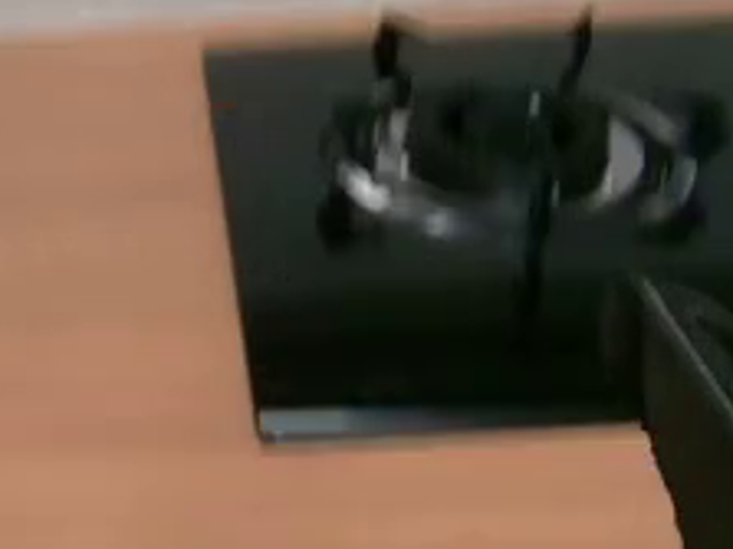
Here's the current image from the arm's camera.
### Can you tell me whether the surface at x=1, y=41 or the surface at x=353, y=461 is closer to the camera?
surface at x=353, y=461

### camera to the surface at x=228, y=422 distance pls
I need it in m. A rough figure will do. Number only.
0.49

### For this image, determine the depth of the surface at x=675, y=149. I need it in m. A rough figure will do. Number only.
0.72

### Estimate the camera's range to the surface at x=501, y=244. I need it in m. A rough figure will do. Number only.
0.62

### Along the viewing direction, how far away is the surface at x=415, y=271 in m? A rough figure will do. Number only.
0.60

### Is the camera more than 0.4 meters away from the surface at x=142, y=172? Return a boolean.
True

